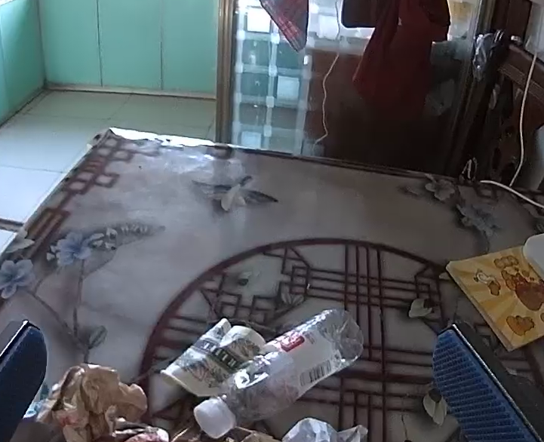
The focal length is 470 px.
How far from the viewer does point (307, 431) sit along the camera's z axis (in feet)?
1.099

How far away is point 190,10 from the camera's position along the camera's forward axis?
7.815 ft

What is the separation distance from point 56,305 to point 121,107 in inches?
91.65

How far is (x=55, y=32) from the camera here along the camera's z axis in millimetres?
2493

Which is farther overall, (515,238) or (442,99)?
(442,99)

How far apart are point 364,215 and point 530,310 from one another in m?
0.276

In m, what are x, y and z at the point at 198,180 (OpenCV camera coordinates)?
(-0.111, -0.061, 0.698)

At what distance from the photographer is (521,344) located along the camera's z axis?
47.6cm

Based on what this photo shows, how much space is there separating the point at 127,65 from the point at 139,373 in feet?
8.451

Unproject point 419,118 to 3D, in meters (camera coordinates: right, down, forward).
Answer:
(0.414, -0.279, 1.221)

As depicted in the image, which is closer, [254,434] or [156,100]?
[254,434]

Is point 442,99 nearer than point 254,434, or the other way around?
point 254,434

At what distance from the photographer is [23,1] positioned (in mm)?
2207

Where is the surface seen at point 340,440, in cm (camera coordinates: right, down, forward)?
(5.8, 18.1, 34.9)

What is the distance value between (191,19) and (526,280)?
2354 millimetres

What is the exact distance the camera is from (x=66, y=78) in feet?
8.857

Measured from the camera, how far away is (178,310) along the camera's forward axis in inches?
19.48

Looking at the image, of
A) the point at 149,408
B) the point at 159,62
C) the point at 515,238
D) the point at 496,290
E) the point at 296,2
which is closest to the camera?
the point at 149,408

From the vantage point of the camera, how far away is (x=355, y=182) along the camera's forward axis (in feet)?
2.408

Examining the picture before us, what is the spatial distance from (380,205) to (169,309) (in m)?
0.358

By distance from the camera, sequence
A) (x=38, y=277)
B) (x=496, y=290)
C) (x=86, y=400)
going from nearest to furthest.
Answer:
1. (x=86, y=400)
2. (x=38, y=277)
3. (x=496, y=290)

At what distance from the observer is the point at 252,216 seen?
0.640 meters

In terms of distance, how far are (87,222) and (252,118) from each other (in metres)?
0.810
